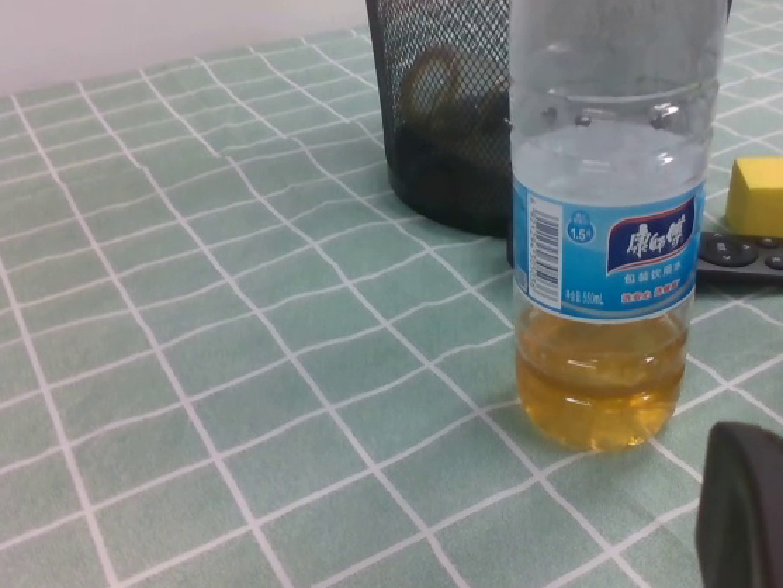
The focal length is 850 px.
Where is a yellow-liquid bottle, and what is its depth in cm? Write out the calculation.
Location: (607, 168)
Edges: (513, 203), (703, 203)
Size in the image = 703 − 513 = 190 px
Physical size ≈ 6.0 cm
Depth = focal length × physical size ÷ size in the image = 850 × 6.0 ÷ 190 = 26.8 cm
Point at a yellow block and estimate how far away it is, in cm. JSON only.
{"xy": [773, 196], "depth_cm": 41.3}
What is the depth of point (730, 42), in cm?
69.4
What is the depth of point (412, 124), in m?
0.450
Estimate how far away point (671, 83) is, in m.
0.240
